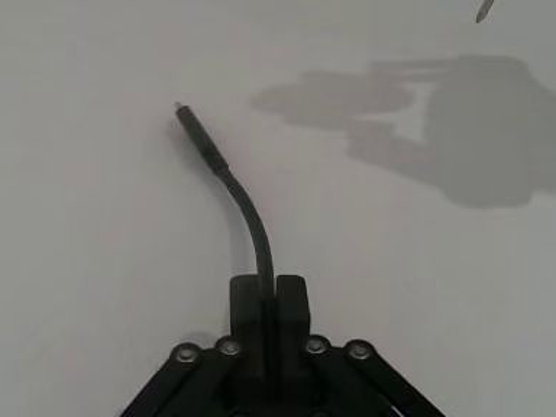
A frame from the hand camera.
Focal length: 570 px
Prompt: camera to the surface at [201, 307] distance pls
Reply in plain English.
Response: 19 centimeters from the camera.

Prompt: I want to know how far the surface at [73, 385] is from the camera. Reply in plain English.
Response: 16 centimeters or so.

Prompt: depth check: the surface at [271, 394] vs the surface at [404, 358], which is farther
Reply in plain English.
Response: The surface at [404, 358], I'd say.

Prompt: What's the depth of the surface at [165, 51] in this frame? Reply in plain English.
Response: The surface at [165, 51] sits about 30 centimeters away.

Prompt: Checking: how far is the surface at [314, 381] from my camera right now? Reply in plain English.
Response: The depth is 14 centimeters.

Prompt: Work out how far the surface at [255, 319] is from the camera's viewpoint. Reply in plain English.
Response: Close to 16 centimeters.

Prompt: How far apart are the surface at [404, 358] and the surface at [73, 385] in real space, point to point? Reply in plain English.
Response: They're about 10 centimeters apart.

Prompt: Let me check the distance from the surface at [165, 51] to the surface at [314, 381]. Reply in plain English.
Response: Estimated: 21 centimeters.

